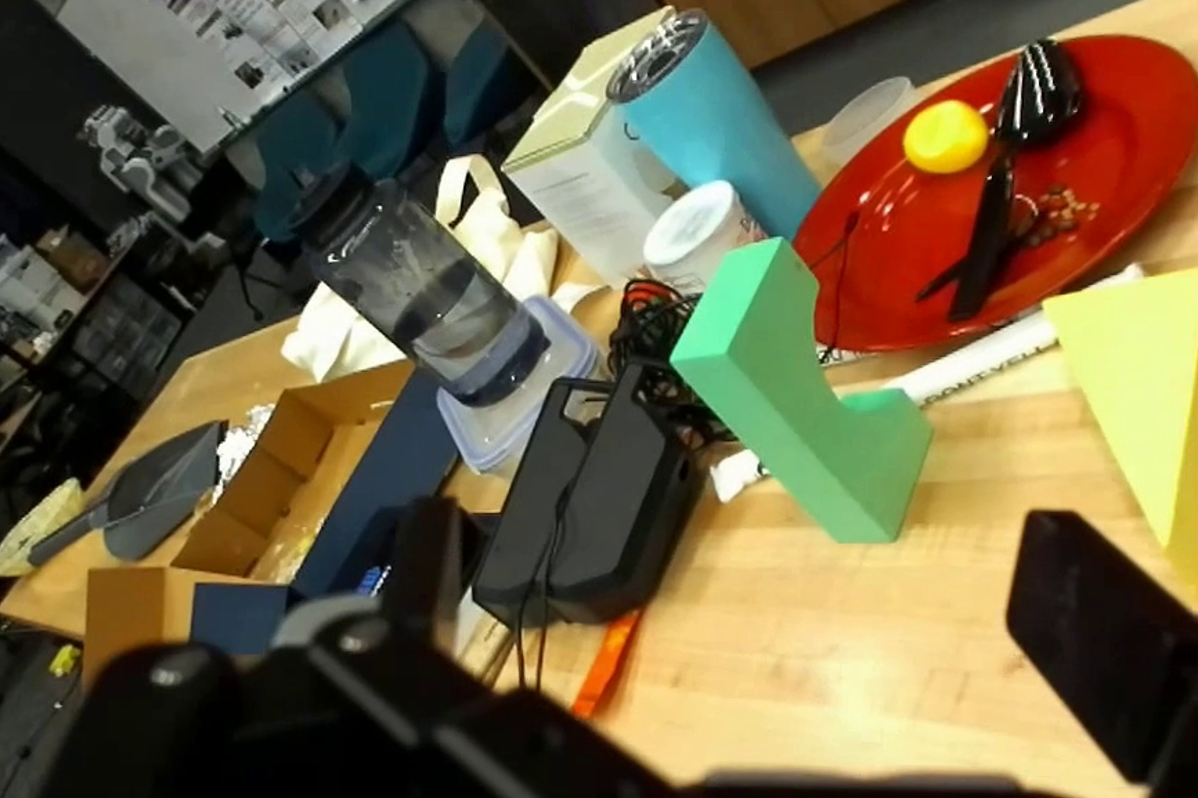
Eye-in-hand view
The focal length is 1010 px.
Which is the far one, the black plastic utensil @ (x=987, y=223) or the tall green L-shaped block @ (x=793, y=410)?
The black plastic utensil

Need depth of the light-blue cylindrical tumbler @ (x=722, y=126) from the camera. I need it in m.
0.717m

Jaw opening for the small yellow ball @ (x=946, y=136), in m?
0.055m

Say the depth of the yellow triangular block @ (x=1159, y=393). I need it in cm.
42.5cm

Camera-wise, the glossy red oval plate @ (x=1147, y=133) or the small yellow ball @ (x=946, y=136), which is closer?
The glossy red oval plate

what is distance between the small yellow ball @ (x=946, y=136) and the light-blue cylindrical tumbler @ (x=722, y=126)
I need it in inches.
5.9in

